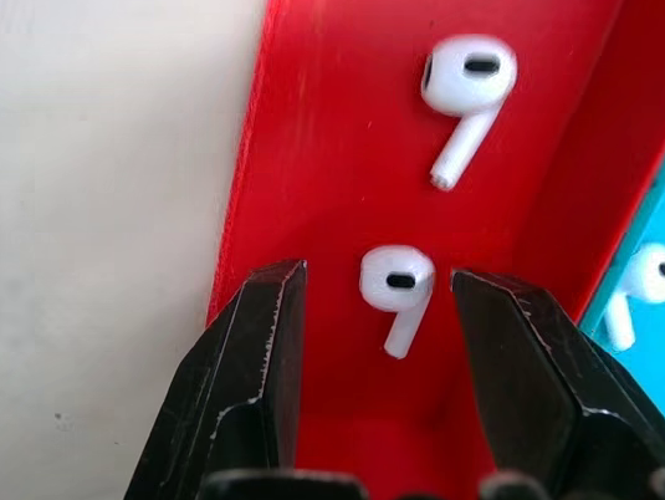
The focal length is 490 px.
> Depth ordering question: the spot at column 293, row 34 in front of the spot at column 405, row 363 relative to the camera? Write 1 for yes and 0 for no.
1
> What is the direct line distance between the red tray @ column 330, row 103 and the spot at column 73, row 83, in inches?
2.1
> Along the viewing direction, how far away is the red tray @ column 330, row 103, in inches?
4.1
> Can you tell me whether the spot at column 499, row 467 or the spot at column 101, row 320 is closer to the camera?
spot at column 499, row 467
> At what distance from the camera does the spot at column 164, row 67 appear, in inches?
4.0
